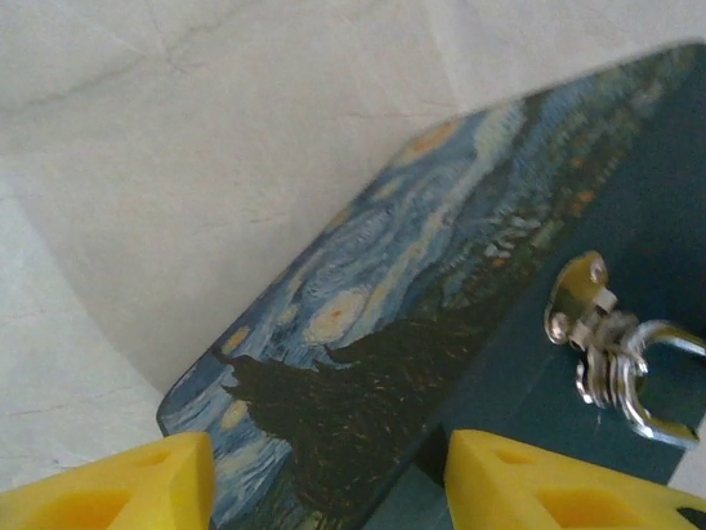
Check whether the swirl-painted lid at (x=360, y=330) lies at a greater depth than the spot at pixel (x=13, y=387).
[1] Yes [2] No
[2] No
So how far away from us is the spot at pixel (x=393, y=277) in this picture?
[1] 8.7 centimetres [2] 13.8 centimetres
[2] 13.8 centimetres
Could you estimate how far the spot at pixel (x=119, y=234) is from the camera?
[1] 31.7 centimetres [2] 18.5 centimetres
[2] 18.5 centimetres
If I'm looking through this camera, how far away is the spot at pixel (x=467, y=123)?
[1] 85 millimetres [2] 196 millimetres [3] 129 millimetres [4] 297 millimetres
[2] 196 millimetres
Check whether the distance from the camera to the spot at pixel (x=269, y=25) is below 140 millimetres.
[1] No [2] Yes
[1] No
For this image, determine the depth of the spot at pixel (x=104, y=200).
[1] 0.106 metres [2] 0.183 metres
[2] 0.183 metres
